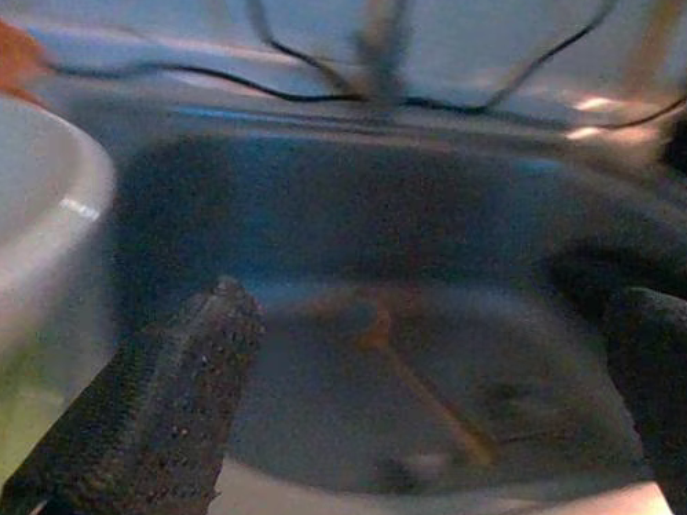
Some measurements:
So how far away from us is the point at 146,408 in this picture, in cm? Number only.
6.5

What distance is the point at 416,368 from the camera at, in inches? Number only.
20.9

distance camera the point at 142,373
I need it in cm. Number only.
6.9

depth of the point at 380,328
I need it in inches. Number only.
22.1

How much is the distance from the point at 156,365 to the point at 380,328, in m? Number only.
0.499

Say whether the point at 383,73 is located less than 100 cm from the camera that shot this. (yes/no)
yes

